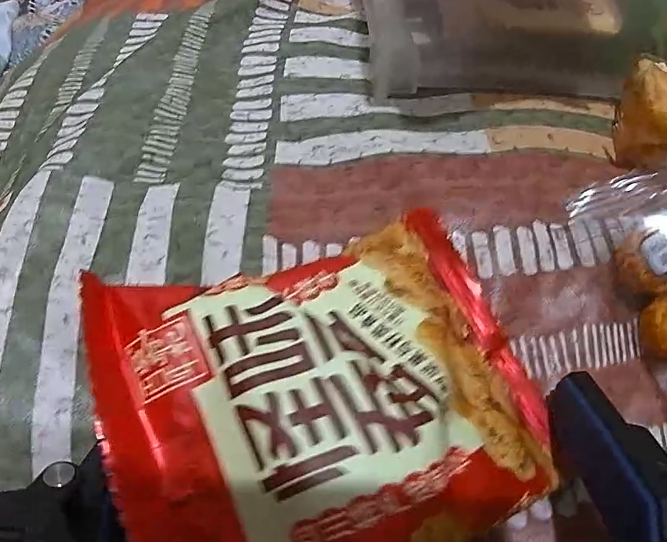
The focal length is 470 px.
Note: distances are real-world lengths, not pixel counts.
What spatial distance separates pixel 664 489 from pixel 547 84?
16.5 centimetres

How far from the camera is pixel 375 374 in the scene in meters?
0.09

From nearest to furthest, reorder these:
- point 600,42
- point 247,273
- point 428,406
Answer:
1. point 428,406
2. point 247,273
3. point 600,42

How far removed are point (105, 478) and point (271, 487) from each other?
34mm

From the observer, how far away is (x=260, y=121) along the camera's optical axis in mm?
169

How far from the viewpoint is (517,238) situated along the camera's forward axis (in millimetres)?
133

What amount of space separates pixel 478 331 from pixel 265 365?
0.05 meters

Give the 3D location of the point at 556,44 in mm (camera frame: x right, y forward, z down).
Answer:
(86, 155, -89)

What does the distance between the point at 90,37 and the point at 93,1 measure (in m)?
0.12

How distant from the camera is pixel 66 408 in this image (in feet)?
0.35

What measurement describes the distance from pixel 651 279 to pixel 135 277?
0.15 metres

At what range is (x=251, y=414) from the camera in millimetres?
78

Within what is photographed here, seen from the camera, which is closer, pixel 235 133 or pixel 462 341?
pixel 462 341

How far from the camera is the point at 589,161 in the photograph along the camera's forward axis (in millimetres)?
149

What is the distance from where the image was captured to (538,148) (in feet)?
0.50

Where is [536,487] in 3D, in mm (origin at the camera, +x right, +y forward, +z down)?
(40, 83, 45)

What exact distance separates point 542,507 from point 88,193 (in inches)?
6.31

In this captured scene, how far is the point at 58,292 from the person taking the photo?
0.12 meters

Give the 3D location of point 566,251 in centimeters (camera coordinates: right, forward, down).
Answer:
(7.0, 12.9, -0.5)

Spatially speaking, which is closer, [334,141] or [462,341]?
[462,341]

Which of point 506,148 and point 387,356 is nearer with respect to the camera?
point 387,356

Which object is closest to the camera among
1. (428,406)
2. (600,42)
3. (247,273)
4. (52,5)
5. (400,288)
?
(428,406)

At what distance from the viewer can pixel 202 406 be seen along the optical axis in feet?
0.26
